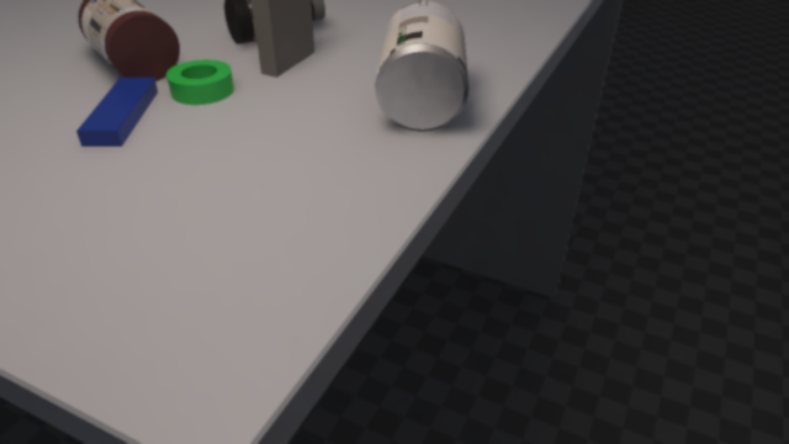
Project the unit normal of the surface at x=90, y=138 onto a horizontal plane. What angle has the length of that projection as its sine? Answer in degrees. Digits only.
90

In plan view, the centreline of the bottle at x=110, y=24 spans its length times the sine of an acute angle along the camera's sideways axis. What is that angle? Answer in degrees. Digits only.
38

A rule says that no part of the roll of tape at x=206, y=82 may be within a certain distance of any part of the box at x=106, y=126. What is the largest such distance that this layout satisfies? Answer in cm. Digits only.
1.1

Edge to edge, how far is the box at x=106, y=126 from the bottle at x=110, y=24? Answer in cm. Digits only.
0.6

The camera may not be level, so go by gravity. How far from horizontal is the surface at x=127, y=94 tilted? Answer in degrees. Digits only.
0

